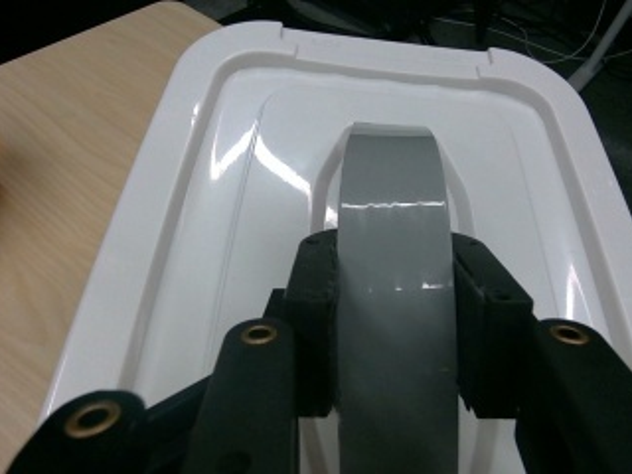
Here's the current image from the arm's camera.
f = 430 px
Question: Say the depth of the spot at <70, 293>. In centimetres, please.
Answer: 32.5 cm

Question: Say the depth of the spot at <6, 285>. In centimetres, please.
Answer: 32.6 cm

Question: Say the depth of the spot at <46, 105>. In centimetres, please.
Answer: 43.7 cm

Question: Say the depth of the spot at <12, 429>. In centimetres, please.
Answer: 27.3 cm

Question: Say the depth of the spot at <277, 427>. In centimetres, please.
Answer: 5.3 cm

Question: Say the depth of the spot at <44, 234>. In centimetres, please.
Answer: 35.2 cm

